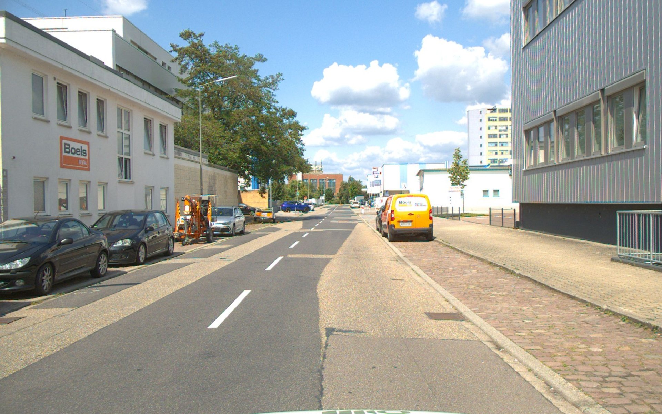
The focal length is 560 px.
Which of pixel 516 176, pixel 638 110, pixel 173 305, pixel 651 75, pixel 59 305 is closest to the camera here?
pixel 173 305

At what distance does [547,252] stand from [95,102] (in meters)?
16.4

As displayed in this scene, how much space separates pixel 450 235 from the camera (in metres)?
23.0

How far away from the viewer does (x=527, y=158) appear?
2315 centimetres

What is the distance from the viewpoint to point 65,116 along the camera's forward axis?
18.8 metres

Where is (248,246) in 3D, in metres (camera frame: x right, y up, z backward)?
(-3.24, -1.51, -20.46)

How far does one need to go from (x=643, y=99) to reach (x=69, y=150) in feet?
57.5

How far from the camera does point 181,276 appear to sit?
1282 centimetres

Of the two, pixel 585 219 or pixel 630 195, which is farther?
pixel 585 219

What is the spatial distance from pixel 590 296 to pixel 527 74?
15636mm

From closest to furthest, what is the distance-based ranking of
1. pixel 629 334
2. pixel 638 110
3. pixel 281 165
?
pixel 629 334 < pixel 638 110 < pixel 281 165

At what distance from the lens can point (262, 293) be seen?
399 inches

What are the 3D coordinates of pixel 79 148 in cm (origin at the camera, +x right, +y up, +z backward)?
(-897, 183, -1941)

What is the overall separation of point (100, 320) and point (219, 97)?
3830 cm

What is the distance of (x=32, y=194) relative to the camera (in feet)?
54.5

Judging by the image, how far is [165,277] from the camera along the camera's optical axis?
1302cm

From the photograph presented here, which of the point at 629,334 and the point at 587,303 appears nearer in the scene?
the point at 629,334

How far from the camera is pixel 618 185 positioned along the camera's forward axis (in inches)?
596

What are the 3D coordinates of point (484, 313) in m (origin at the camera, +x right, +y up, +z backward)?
(2.22, -1.57, -8.37)

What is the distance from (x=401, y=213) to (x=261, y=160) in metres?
24.7

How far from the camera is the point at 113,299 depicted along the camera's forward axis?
10157 mm

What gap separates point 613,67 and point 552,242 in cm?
531

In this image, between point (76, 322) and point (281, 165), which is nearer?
point (76, 322)
